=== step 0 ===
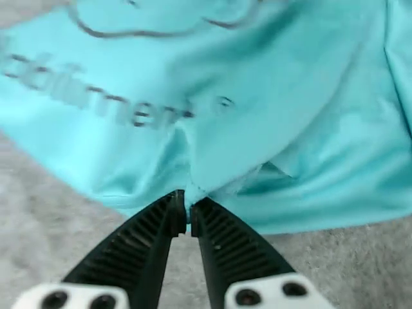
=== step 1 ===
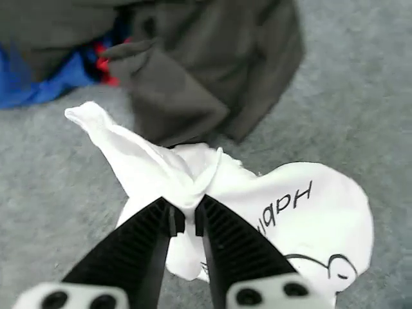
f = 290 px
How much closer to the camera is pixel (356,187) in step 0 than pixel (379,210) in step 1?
109 millimetres
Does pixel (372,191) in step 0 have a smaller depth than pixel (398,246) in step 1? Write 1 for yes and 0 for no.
1
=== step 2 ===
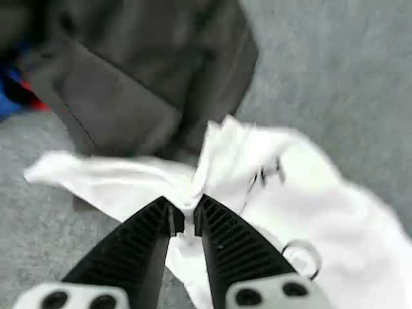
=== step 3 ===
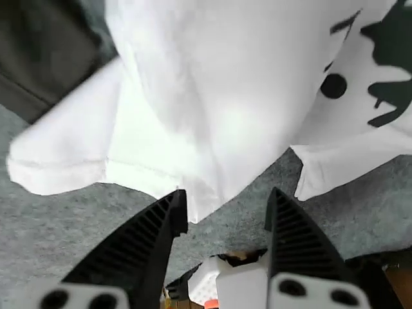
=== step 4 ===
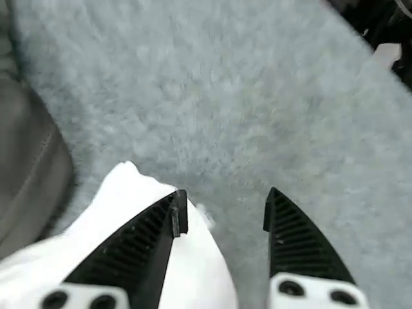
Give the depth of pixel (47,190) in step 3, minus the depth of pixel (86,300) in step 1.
111 millimetres
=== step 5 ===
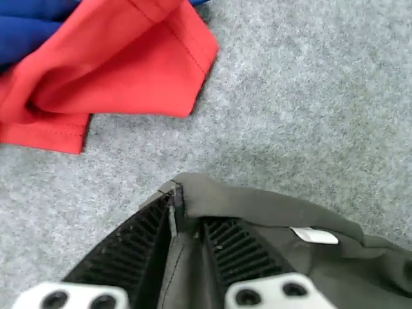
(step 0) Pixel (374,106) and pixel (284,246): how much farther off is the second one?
Around 28 millimetres
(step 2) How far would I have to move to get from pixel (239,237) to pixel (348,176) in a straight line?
Around 158 millimetres
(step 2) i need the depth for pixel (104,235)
Around 203 millimetres
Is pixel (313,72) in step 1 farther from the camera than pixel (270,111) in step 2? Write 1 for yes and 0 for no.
1
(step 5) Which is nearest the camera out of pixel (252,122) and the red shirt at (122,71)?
The red shirt at (122,71)
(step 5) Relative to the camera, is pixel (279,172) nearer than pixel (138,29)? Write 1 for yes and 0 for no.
0
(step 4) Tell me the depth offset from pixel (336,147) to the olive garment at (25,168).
Around -73 millimetres
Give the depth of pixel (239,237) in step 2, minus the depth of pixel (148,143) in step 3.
-68 millimetres
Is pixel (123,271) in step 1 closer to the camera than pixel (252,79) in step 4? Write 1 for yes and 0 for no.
1
